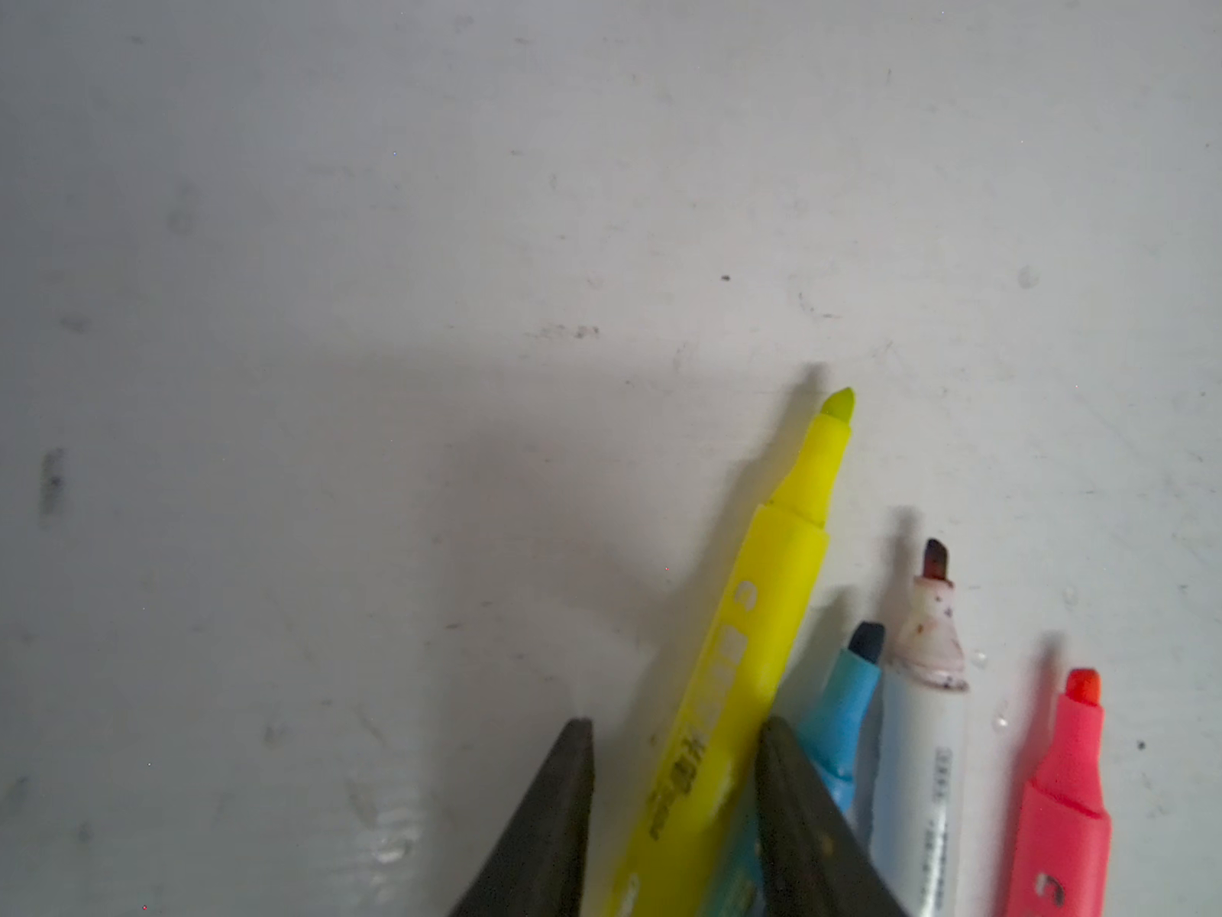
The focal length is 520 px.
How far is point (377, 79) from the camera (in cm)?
9.3
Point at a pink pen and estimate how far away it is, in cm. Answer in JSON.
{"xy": [1065, 826], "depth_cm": 10.6}
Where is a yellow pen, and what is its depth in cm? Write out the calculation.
Pixel: (677, 842)
Opposite edges: (704, 643), (783, 673)
Size in pixels = √((783 − 704)² + (673 − 643)²) = 85 px
Physical size ≈ 1.5 cm
Distance = focal length × physical size / size in pixels = 520 × 1.5 / 85 = 9.2 cm
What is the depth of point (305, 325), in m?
0.090
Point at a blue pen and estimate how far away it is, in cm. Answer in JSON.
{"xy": [830, 724], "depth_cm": 9.7}
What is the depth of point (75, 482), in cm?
8.3
